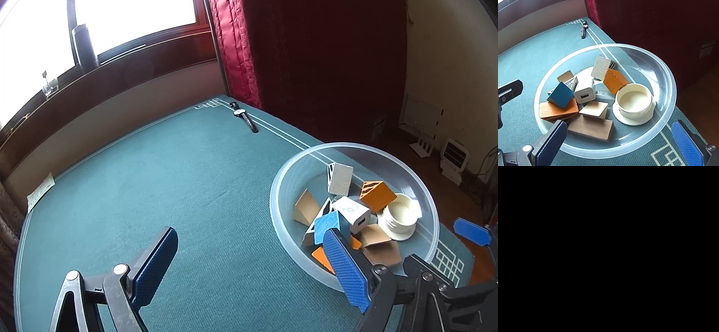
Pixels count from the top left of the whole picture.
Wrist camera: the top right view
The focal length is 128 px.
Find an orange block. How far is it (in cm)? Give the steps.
Pixel: (615, 80)
Endpoints: (606, 71), (621, 88)
Span in the image = sqrt((621 - 606)**2 + (88 - 71)**2) = 23 px
Physical span ~ 3.2 cm
Distance from the camera = focal length * physical span / span in the image = 128 * 3.2 / 23 = 17.8 cm
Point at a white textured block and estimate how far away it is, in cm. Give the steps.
Pixel: (600, 67)
Endpoints: (599, 80), (607, 58)
Span in the image = sqrt((607 - 599)**2 + (80 - 58)**2) = 23 px
Physical span ~ 4.2 cm
Distance from the camera = focal length * physical span / span in the image = 128 * 4.2 / 23 = 23.4 cm
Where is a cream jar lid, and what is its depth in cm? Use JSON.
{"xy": [633, 103], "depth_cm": 18.2}
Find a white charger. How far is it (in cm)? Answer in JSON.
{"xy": [584, 93], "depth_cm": 17.6}
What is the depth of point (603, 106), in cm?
18.1
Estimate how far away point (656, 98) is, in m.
0.19
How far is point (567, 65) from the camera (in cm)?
24.7
